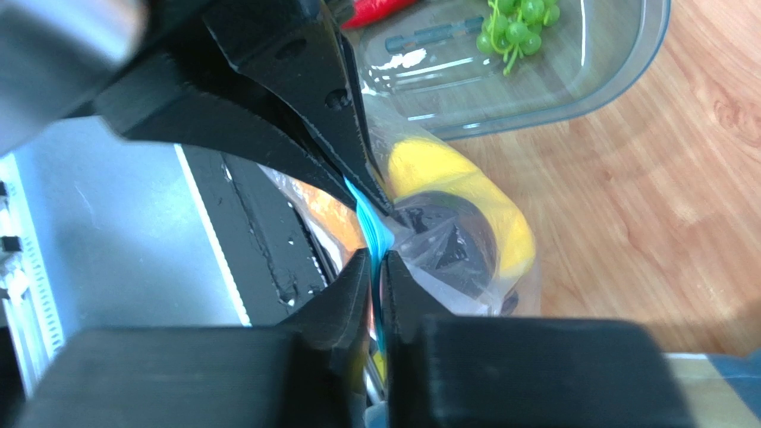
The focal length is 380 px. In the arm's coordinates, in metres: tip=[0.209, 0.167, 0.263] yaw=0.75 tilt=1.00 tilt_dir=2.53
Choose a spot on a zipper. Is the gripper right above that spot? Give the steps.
Zipper: pixel (368, 219)
Where the gripper would land: (457, 250)
Gap right in the image ≈ -0.003 m
Gap up in the image ≈ 0.015 m
Image right, in the arm's axes = (cos(yaw), sin(yaw)) = (cos(0.75), sin(0.75)) = (0.732, 0.682)
Image up, in the arm's axes = (-sin(yaw), cos(yaw)) = (-0.682, 0.732)
Move = gap right · image right + gap up · image up = -0.003 · (0.732, 0.682) + 0.015 · (-0.682, 0.732) = (-0.012, 0.009) m
Goal = tip + move = (0.209, 0.167) + (-0.012, 0.009) = (0.197, 0.176) m
Distance to move = √((-0.012)² + 0.009²) = 0.015 m
Lined up (within 0.02 m)? 0.015 < 0.02, so yes
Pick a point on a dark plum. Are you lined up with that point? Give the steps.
Dark plum: pixel (450, 254)
Where the gripper would land: (457, 250)
Gap right in the image ≈ 0.023 m
Gap up in the image ≈ 0.001 m
Image right, in the arm's axes = (cos(yaw), sin(yaw)) = (cos(0.75), sin(0.75)) = (0.732, 0.682)
Image up, in the arm's axes = (-sin(yaw), cos(yaw)) = (-0.682, 0.732)
Move = gap right · image right + gap up · image up = 0.023 · (0.732, 0.682) + 0.001 · (-0.682, 0.732) = (0.016, 0.016) m
Goal = tip + move = (0.209, 0.167) + (0.016, 0.016) = (0.225, 0.183) m
Distance to move = √(0.016² + 0.016²) = 0.023 m
Lined up (within 0.02 m)? 0.023 ≥ 0.02, so no
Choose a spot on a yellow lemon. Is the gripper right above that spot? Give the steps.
Yellow lemon: pixel (447, 169)
Where the gripper would land: (457, 250)
Gap right in the image ≈ 0.019 m (measured parallel to the ground, though from here the point appears left of the landing spot)
Gap up in the image ≈ 0.047 m
Image right, in the arm's axes = (cos(yaw), sin(yaw)) = (cos(0.75), sin(0.75)) = (0.732, 0.682)
Image up, in the arm's axes = (-sin(yaw), cos(yaw)) = (-0.682, 0.732)
Move = gap right · image right + gap up · image up = 0.019 · (0.732, 0.682) + 0.047 · (-0.682, 0.732) = (-0.018, 0.047) m
Goal = tip + move = (0.209, 0.167) + (-0.018, 0.047) = (0.191, 0.214) m
Distance to move = √((-0.018)² + 0.047²) = 0.050 m
Lined up (within 0.02 m)? 0.050 ≥ 0.02, so no
